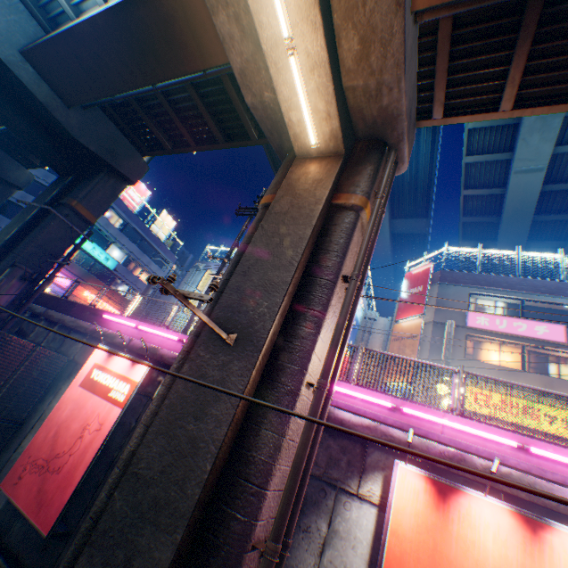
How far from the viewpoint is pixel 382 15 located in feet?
19.1

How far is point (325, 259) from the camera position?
6592 millimetres

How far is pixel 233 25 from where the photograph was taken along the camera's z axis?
273 inches

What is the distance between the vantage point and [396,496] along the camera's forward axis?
5.15 meters

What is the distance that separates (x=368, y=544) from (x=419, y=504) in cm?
138

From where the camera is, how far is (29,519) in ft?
23.3

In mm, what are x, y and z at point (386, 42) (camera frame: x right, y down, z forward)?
(2205, -5196, 6149)

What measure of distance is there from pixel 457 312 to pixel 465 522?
15.6 metres

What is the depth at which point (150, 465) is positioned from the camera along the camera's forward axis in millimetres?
4804

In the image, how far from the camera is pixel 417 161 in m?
27.7

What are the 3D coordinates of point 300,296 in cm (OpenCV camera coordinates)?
(35, 27, 623)

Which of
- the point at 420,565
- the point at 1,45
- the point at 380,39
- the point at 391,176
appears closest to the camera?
the point at 420,565

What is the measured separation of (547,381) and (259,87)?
18.9m

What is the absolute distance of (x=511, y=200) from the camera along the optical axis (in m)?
24.6

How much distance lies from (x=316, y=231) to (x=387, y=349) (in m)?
16.3

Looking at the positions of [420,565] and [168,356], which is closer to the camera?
[420,565]

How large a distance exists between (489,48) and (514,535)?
35.2ft

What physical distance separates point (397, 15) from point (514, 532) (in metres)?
9.46

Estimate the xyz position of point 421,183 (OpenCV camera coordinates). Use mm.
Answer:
(14166, -10390, 29478)

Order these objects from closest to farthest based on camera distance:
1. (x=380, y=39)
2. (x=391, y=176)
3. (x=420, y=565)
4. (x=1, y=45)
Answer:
(x=420, y=565) < (x=380, y=39) < (x=391, y=176) < (x=1, y=45)

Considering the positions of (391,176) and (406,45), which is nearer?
(406,45)

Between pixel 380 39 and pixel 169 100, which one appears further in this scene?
pixel 169 100

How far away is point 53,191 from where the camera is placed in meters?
14.0
